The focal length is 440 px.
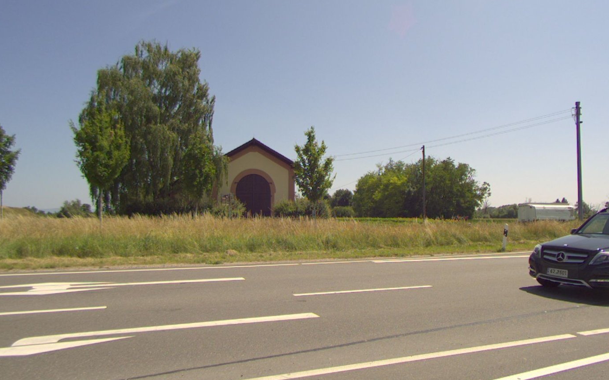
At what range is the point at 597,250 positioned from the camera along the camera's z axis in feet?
26.0

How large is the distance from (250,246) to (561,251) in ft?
32.4

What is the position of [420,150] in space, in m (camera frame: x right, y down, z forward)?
(8.95, -2.95, 33.93)

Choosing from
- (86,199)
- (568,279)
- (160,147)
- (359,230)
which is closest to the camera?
(568,279)

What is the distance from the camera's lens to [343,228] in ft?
57.7

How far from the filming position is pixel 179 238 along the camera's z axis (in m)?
14.6

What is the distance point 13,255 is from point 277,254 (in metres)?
7.58

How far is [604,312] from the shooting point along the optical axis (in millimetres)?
6492

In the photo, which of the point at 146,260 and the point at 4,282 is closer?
the point at 4,282

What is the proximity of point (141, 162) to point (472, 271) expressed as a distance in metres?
29.4

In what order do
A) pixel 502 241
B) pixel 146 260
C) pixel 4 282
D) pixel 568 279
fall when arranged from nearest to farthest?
pixel 4 282 < pixel 568 279 < pixel 146 260 < pixel 502 241

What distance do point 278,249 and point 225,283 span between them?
6.77m

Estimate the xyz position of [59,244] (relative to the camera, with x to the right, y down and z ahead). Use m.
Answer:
(-7.46, 1.59, 13.22)

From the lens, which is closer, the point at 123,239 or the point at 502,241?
the point at 123,239

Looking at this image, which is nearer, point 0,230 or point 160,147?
point 0,230

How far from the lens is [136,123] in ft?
115

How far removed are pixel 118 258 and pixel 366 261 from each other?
6.81 m

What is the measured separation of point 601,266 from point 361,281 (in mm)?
4332

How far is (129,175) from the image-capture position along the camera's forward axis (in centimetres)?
3502

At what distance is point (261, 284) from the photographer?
8081 mm

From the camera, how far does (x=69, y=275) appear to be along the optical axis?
876 cm

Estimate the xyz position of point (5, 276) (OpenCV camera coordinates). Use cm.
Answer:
(-590, 165, 858)

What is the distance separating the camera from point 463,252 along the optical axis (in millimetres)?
14666
